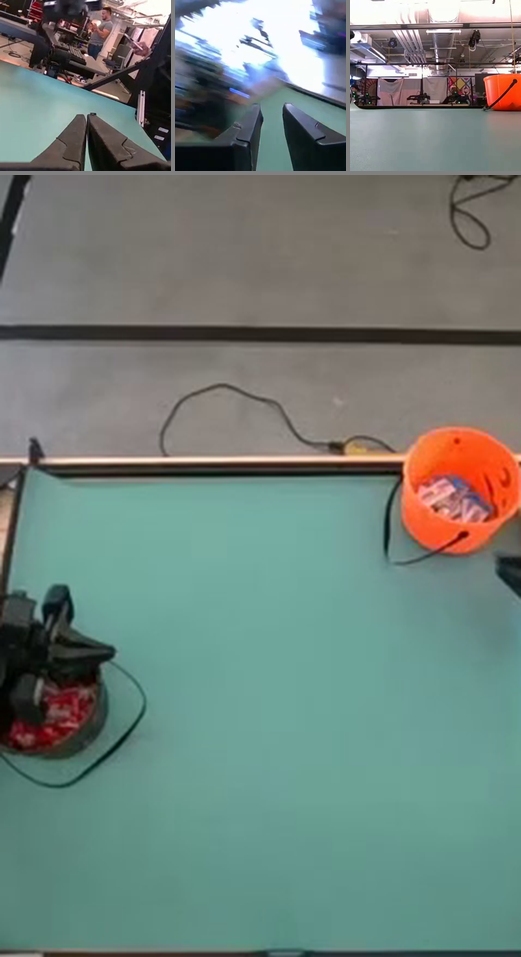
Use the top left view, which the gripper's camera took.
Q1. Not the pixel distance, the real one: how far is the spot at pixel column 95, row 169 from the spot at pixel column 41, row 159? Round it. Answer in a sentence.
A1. The distance separating the spot at pixel column 95, row 169 and the spot at pixel column 41, row 159 is roughly 4 cm.

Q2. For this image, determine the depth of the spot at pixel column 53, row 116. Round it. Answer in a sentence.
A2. Relative to the camera, the spot at pixel column 53, row 116 sits at a depth of 54 cm.

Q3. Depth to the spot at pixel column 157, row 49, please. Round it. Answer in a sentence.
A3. The distance from the camera to the spot at pixel column 157, row 49 is 81 cm.

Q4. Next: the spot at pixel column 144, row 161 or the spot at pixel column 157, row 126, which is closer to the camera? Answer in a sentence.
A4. The spot at pixel column 144, row 161 and the spot at pixel column 157, row 126 differ in depth, and the closer of them is the spot at pixel column 144, row 161.

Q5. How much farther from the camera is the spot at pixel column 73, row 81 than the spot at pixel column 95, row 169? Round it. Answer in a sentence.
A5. With the spot at pixel column 95, row 169 set to zero depth, the spot at pixel column 73, row 81 sits at 81 cm.

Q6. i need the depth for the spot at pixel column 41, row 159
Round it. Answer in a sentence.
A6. The distance from the camera to the spot at pixel column 41, row 159 is 6 cm.

